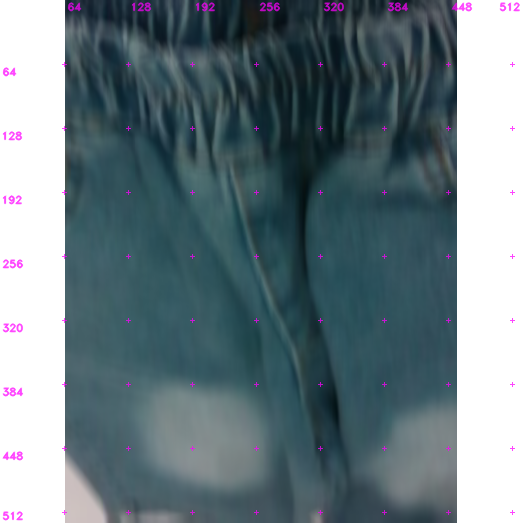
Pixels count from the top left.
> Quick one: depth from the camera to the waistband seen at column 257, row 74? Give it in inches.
8.6
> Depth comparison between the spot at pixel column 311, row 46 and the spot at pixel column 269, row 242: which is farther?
spot at pixel column 269, row 242
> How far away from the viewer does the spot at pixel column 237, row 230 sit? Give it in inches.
10.2
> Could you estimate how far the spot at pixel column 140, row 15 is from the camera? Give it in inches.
9.0
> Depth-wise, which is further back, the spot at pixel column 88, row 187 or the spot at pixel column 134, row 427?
spot at pixel column 134, row 427
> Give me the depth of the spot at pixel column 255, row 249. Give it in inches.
10.5
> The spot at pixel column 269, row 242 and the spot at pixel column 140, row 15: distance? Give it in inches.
4.2
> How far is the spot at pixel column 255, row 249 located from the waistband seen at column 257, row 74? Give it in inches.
3.1
